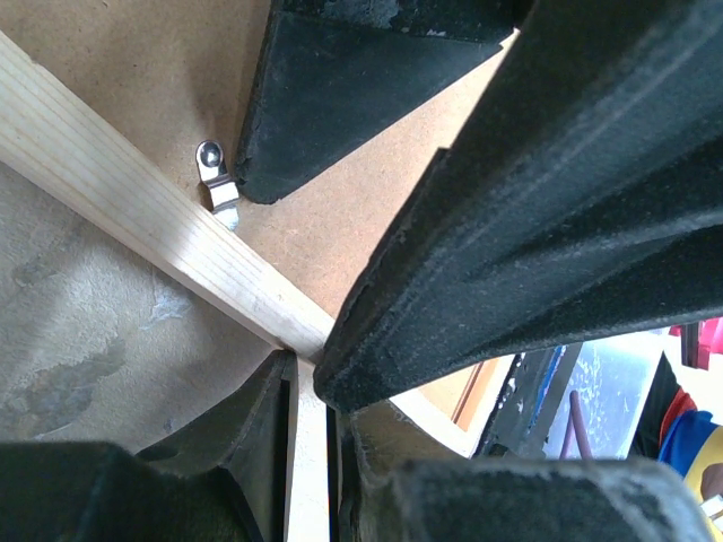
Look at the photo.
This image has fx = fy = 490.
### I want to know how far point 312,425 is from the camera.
Looks like 176 millimetres.

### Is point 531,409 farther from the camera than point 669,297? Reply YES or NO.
YES

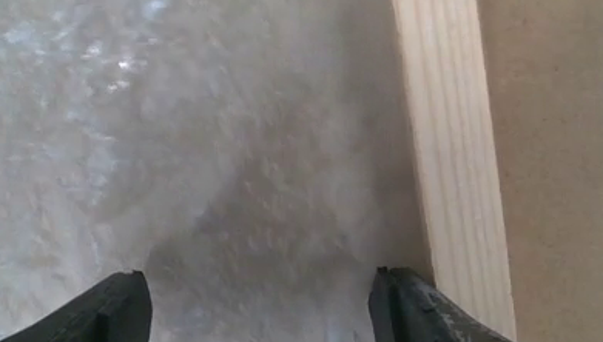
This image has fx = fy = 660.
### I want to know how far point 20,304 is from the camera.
Looks like 161 millimetres.

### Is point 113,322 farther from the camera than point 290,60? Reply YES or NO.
NO

